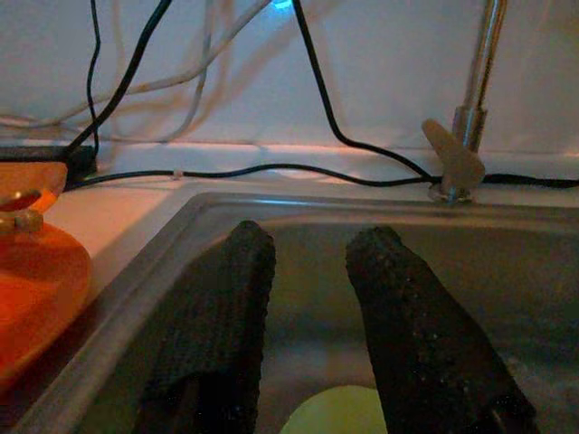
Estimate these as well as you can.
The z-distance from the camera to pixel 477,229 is 13.0 inches.
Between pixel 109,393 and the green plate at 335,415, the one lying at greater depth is the green plate at 335,415.
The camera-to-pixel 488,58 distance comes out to 12.3 inches.
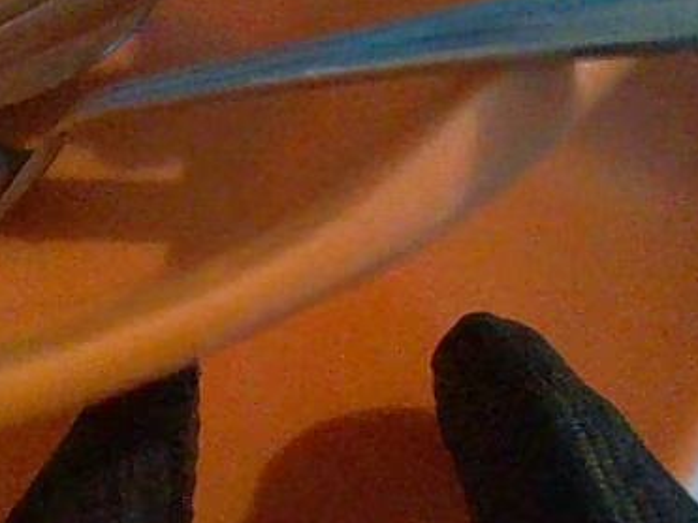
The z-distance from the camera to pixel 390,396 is 4.0 inches.
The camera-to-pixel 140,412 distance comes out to 2.9 inches.
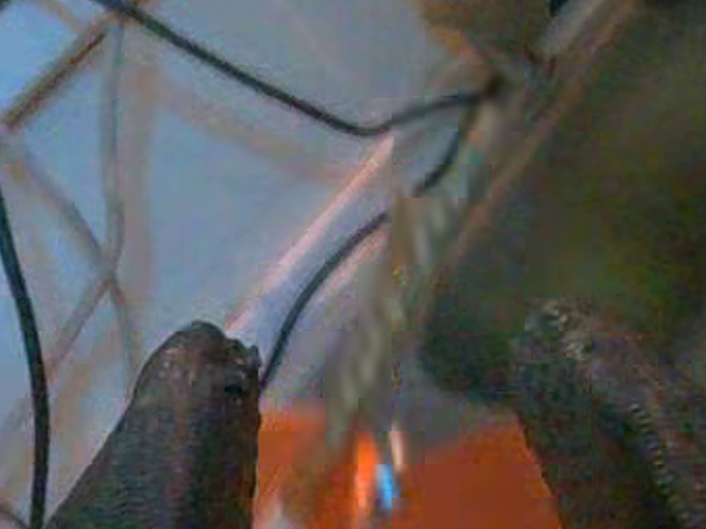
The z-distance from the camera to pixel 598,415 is 3.2 inches.
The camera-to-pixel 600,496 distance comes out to 3.1 inches.
